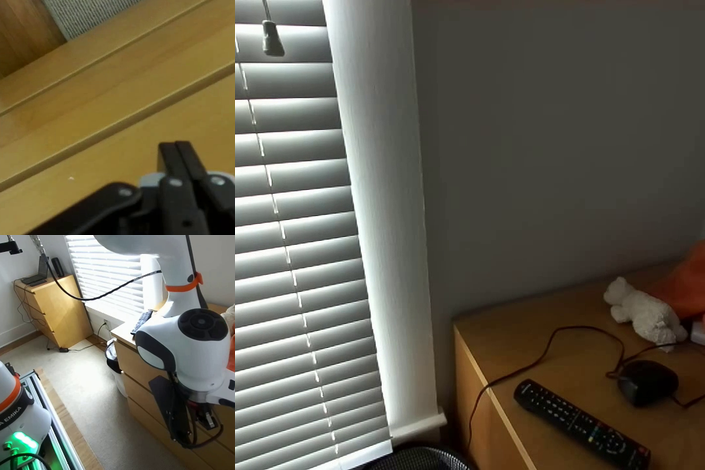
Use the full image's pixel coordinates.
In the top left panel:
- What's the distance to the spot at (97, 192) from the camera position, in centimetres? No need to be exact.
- It's roughly 12 cm from the lens.
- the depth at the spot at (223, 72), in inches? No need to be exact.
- Somewhere near 17 in.
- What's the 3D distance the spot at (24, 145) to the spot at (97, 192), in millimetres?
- It's about 423 mm.
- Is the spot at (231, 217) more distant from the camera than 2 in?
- Yes
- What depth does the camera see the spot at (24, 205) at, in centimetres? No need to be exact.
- 40 cm from the camera.
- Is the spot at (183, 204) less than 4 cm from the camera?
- No
